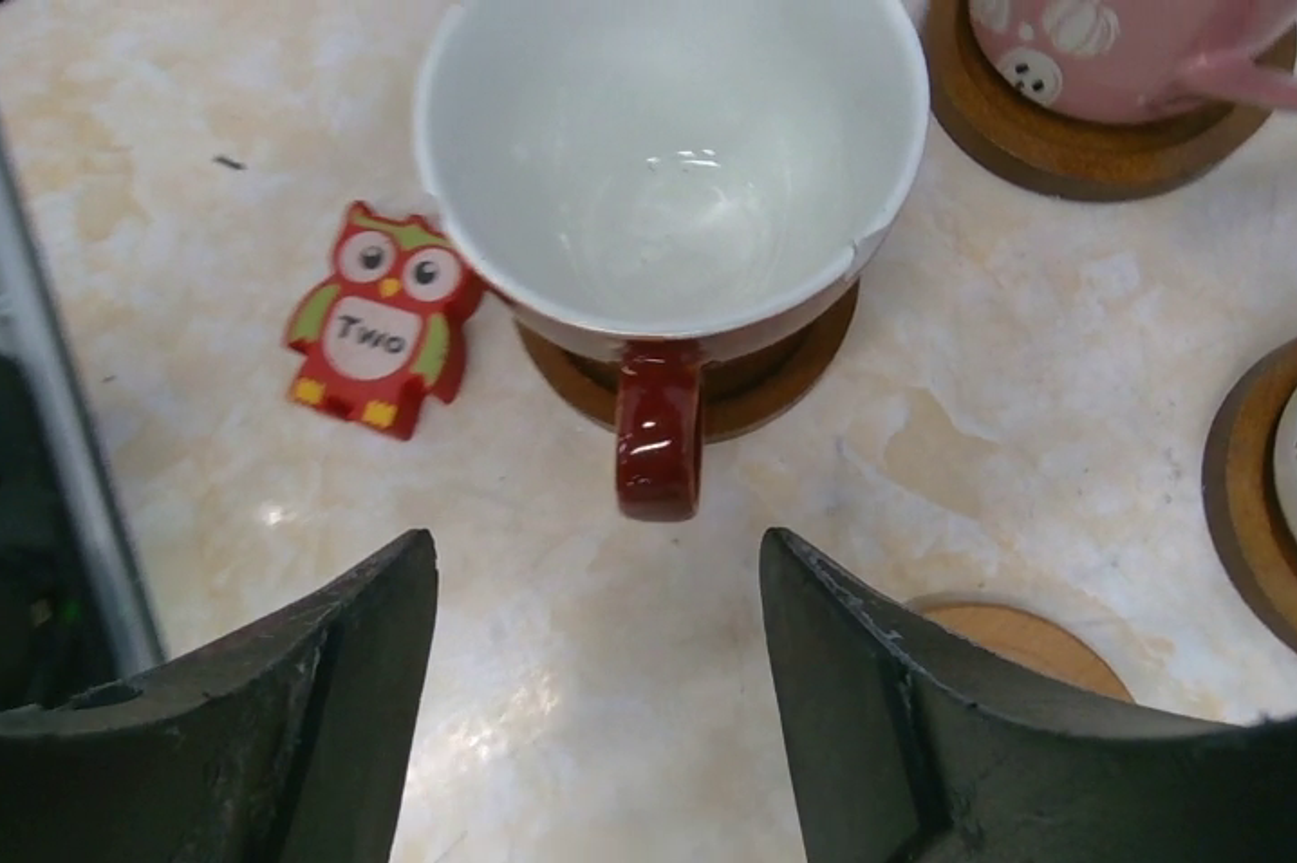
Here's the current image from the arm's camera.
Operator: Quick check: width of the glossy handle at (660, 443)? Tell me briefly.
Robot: 17 millimetres
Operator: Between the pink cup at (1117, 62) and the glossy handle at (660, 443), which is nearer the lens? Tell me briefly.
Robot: The glossy handle is in front.
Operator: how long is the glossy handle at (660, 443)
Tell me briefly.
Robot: 37 millimetres, roughly.
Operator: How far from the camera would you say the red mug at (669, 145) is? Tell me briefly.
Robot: 236 millimetres from the camera.
